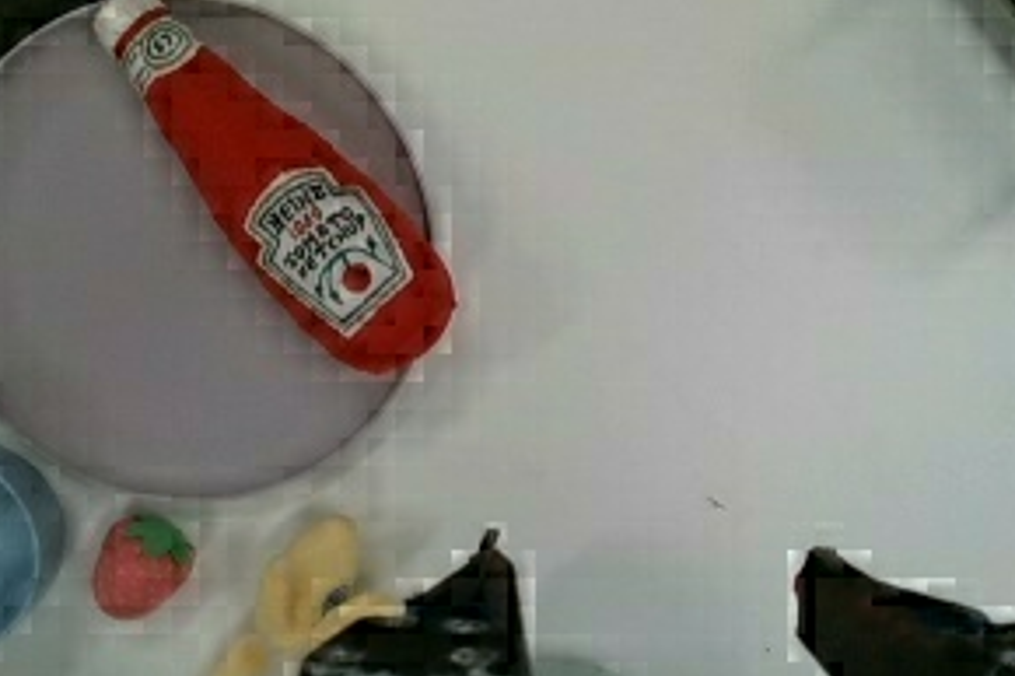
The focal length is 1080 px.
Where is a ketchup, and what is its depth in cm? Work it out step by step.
Location: (292, 208)
Endpoints: (219, 223), (313, 129)
Size in the image = sqrt((313 - 219)**2 + (223 - 129)**2) = 133 px
True size ~ 6.2 cm
Distance = focal length * true size / size in the image = 1080 * 6.2 / 133 = 50.3 cm
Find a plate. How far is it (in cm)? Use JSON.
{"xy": [78, 341], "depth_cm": 54.0}
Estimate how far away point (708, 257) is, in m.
0.56
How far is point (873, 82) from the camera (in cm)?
56.8
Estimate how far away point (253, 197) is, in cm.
49.8
